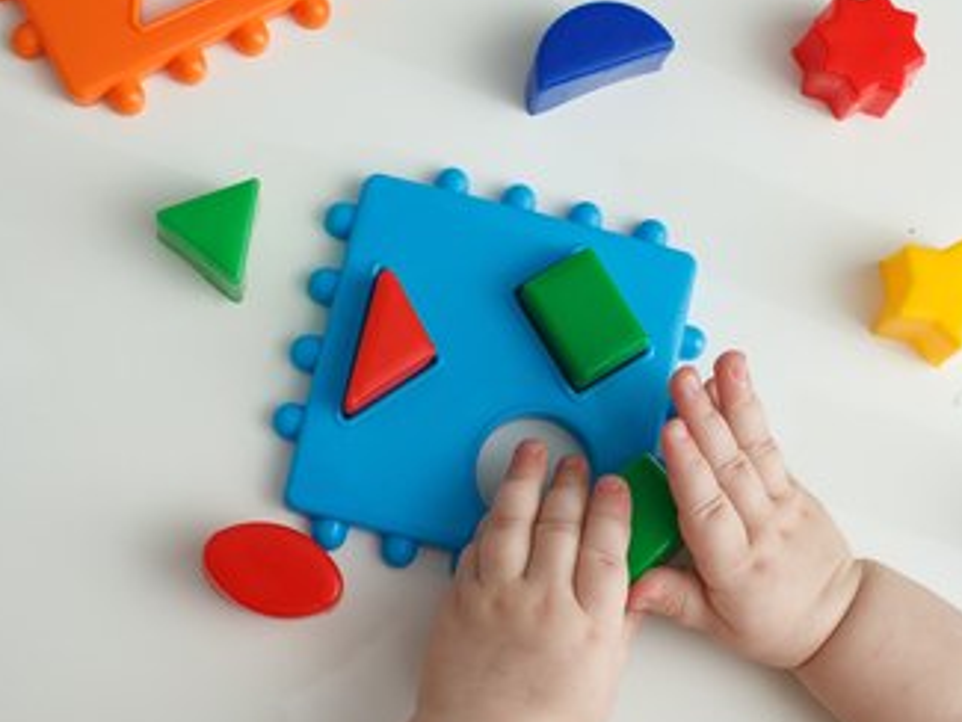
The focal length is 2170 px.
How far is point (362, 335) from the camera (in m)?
0.662
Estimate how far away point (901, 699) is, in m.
0.663
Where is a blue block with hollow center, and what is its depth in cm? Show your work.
Location: (475, 356)
Edges: (288, 486), (658, 223)
Size in the image = sqrt((658 - 288)^2 + (486 - 223)^2) = 454 px
Actual size ≈ 14.1 cm
Distance from the camera = focal length * actual size / size in the image = 2170 * 14.1 / 454 = 67.4 cm
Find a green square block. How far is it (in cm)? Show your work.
Location: (584, 318)
Edges: (552, 267), (614, 371)
Size in the image = sqrt((614 - 552)^2 + (371 - 267)^2) = 121 px
Actual size ≈ 3.7 cm
Distance from the camera = focal length * actual size / size in the image = 2170 * 3.7 / 121 = 66.4 cm
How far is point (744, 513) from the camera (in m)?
0.650
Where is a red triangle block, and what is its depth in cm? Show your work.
Location: (386, 347)
Edges: (365, 409), (404, 288)
Size in the image = sqrt((404 - 365)^2 + (409 - 288)^2) = 127 px
Actual size ≈ 3.9 cm
Distance from the camera = focal length * actual size / size in the image = 2170 * 3.9 / 127 = 66.6 cm
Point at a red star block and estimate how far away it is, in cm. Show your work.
Location: (859, 54)
Edges: (821, 99), (901, 10)
Size in the image = sqrt((901 - 821)^2 + (99 - 10)^2) = 120 px
Actual size ≈ 4.0 cm
Distance from the camera = focal length * actual size / size in the image = 2170 * 4.0 / 120 = 72.3 cm
